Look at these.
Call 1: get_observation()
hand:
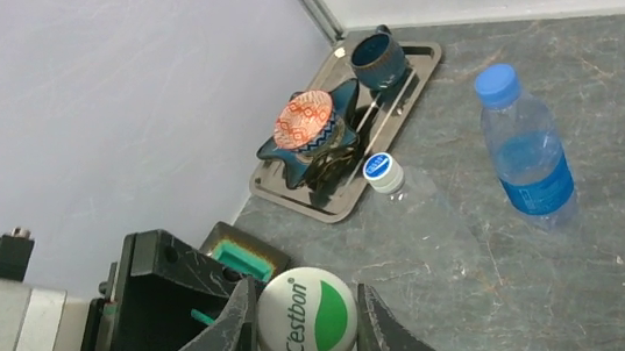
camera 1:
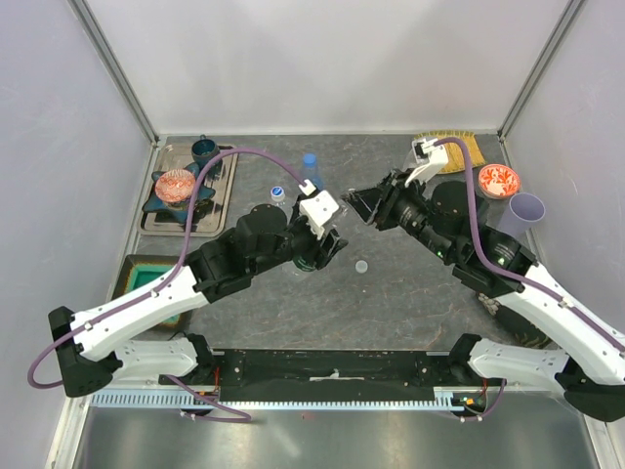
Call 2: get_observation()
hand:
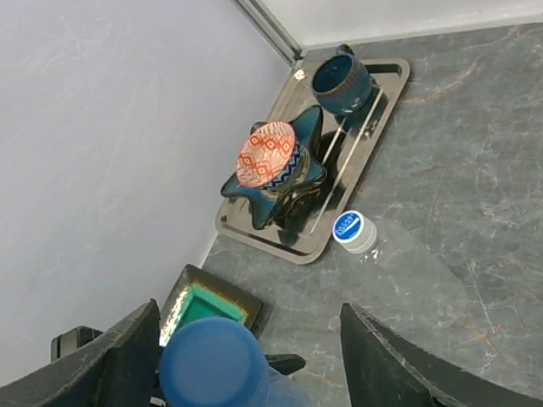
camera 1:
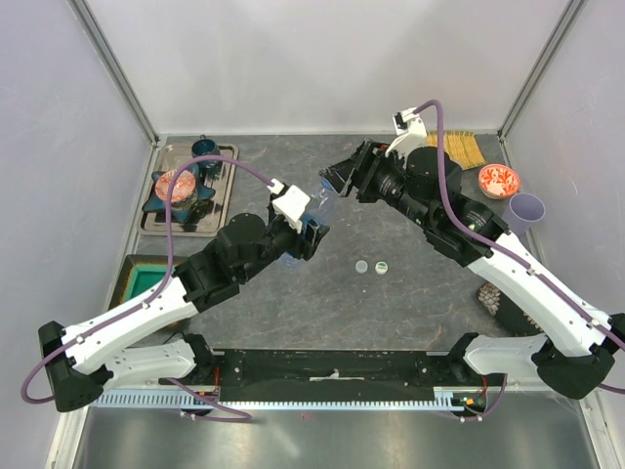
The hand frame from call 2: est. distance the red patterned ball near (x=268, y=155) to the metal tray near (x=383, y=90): 7.8 inches
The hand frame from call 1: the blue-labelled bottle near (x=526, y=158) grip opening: 2.5 inches
